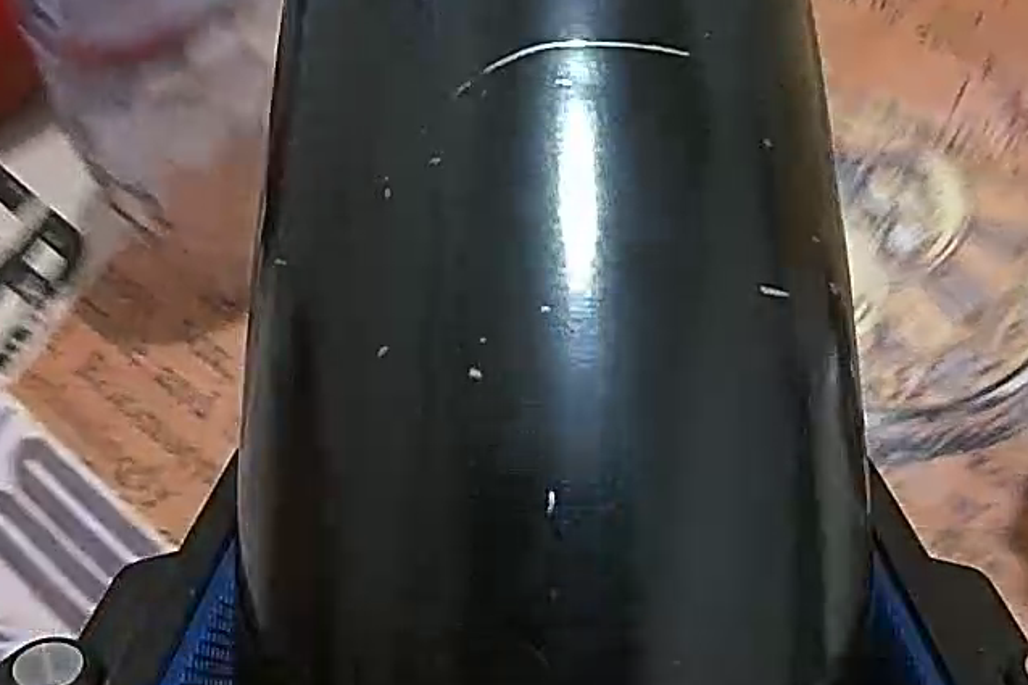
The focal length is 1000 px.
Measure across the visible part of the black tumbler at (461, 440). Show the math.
Real span ≈ 5.3 cm
Edge pixels: (244, 440), (861, 440)
Apparent span = 861 − 244 = 617 px
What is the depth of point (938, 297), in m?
0.218
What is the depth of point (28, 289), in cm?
23.3
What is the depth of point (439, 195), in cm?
7.7
